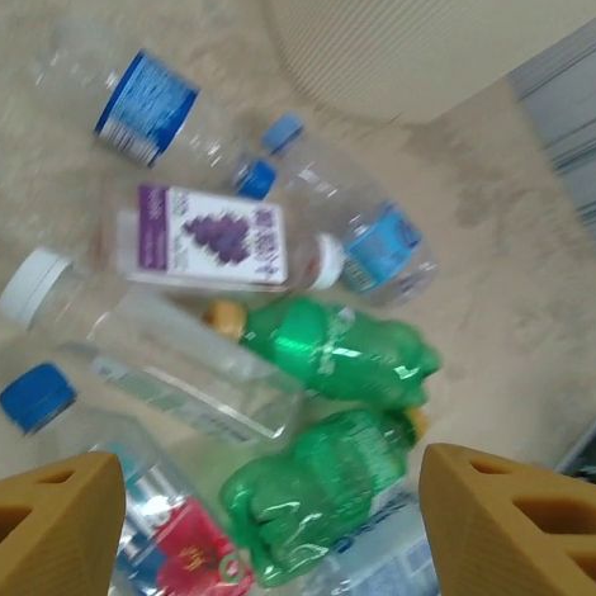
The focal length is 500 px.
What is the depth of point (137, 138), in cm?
29.5
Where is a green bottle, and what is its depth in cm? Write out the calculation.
Pixel: (349, 355)
Edge pixels: (309, 387), (332, 305)
Apparent span = sqrt((332 - 309)**2 + (387 - 305)**2) = 85 px
Physical span ~ 5.1 cm
Depth = focal length * physical span / apparent span = 500 * 5.1 / 85 = 30.0 cm
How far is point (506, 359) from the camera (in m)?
0.454
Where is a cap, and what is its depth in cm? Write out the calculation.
Pixel: (42, 392)
Edge pixels: (20, 377), (53, 418)
Apparent span = sqrt((53 - 20)**2 + (418 - 377)**2) = 53 px
Physical span ~ 2.4 cm
Depth = focal length * physical span / apparent span = 500 * 2.4 / 53 = 22.6 cm
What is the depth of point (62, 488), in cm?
7.5
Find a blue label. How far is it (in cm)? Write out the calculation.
Pixel: (149, 107)
Edge pixels: (120, 149), (170, 72)
Apparent span = sqrt((170 - 120)**2 + (149 - 72)**2) = 92 px
Physical span ~ 5.6 cm
Depth = focal length * physical span / apparent span = 500 * 5.6 / 92 = 30.4 cm
